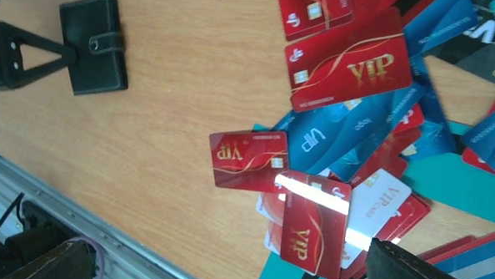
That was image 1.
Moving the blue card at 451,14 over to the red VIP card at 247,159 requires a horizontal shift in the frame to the left.
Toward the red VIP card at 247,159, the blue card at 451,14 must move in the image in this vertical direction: down.
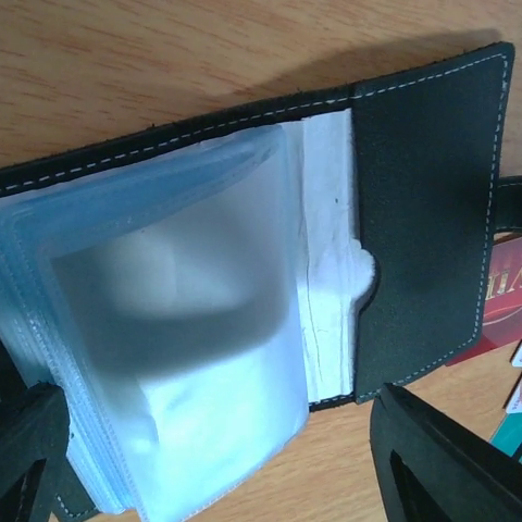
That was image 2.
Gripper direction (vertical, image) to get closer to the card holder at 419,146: up.
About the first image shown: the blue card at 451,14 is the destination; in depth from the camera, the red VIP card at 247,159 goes closer
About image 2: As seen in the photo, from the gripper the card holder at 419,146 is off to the right.
